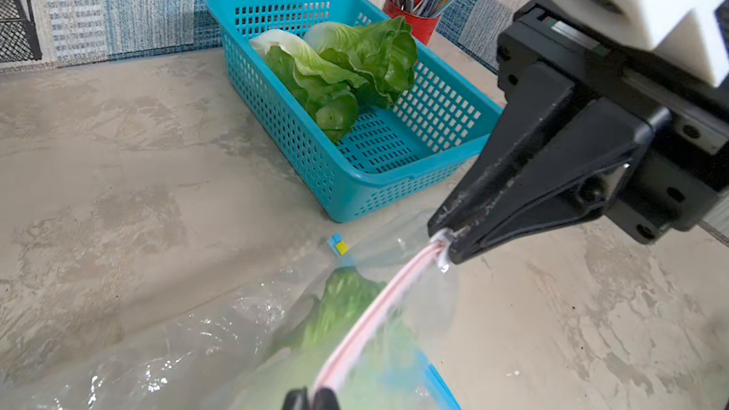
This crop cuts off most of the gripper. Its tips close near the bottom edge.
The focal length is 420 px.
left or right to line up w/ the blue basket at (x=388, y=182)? right
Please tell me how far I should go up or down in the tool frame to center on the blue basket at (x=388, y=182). down by 9.5 cm
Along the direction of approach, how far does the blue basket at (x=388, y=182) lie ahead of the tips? about 26.9 cm
